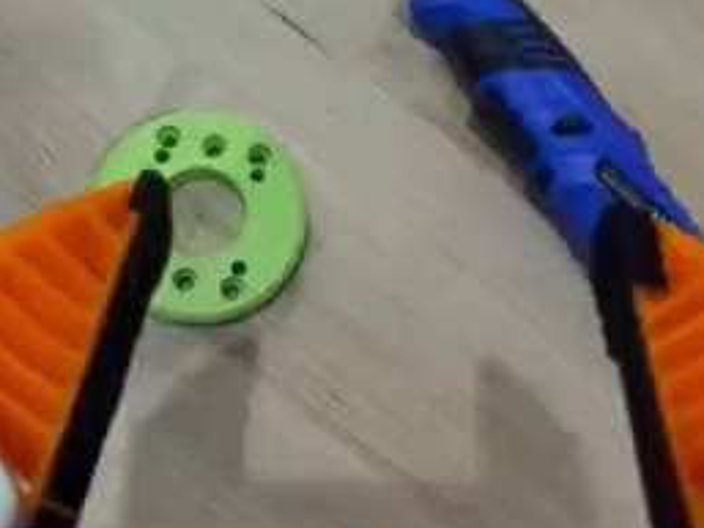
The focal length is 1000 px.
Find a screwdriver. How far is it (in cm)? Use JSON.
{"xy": [538, 124], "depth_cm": 42.2}
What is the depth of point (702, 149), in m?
0.474
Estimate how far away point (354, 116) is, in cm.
45.2
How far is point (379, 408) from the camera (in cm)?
41.8
